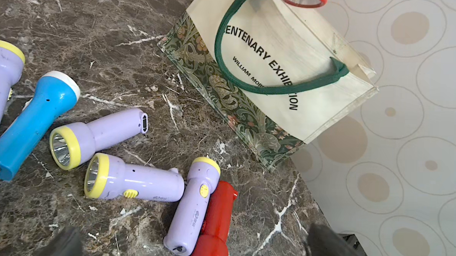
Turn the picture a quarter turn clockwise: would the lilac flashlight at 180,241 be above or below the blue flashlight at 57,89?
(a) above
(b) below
b
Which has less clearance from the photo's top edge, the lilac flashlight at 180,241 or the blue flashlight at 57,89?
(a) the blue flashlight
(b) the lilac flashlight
a
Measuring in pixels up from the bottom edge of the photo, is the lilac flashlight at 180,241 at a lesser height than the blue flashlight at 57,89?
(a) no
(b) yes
b
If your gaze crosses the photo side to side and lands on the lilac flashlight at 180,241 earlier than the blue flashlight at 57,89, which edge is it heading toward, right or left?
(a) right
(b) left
b
